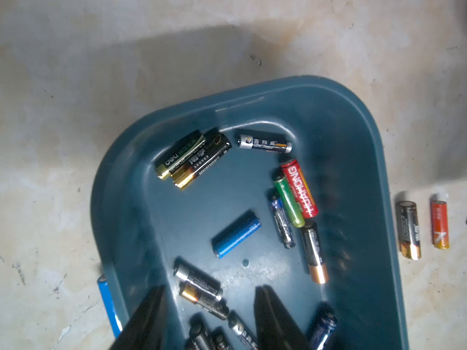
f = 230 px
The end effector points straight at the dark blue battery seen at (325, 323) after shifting 4 in to the right and 5 in down.
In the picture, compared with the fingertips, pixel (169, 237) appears higher.
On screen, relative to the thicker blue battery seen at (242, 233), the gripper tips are lower.
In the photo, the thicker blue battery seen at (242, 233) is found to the right of the gripper.
